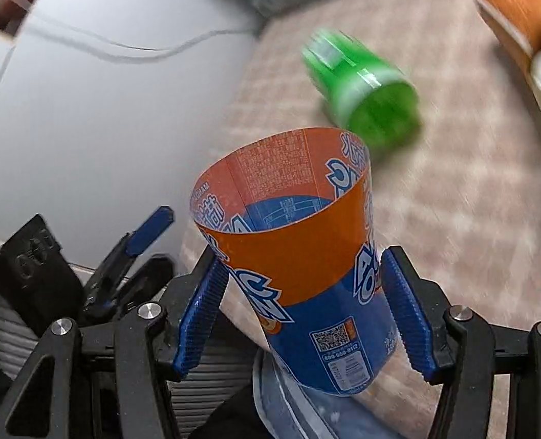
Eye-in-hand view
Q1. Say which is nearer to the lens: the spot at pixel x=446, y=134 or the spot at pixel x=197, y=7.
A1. Closer: the spot at pixel x=446, y=134

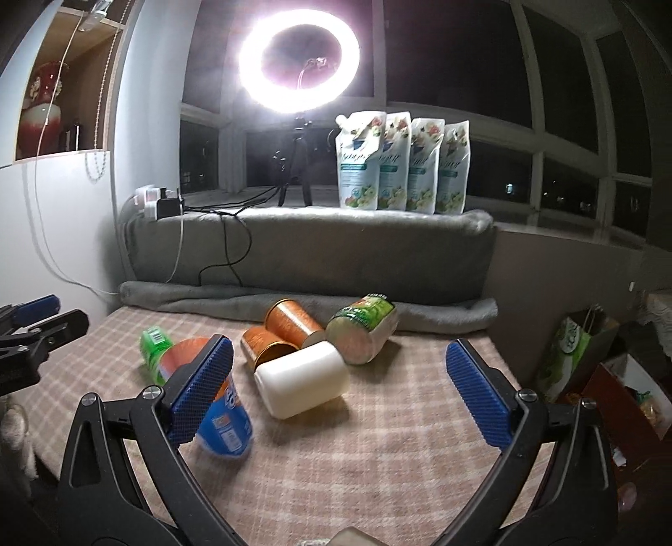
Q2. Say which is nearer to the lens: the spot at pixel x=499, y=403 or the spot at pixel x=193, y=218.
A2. Closer: the spot at pixel x=499, y=403

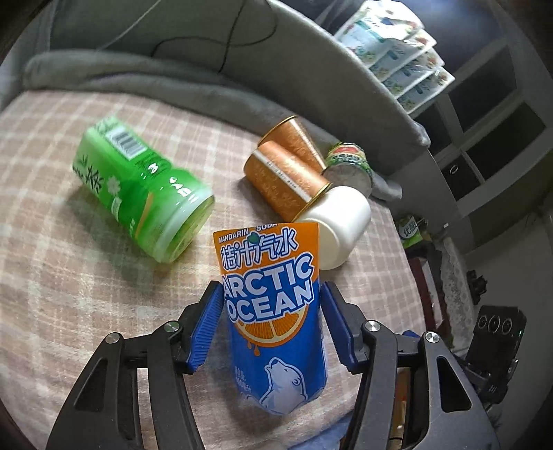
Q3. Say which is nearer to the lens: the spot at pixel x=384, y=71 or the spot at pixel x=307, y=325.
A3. Closer: the spot at pixel x=307, y=325

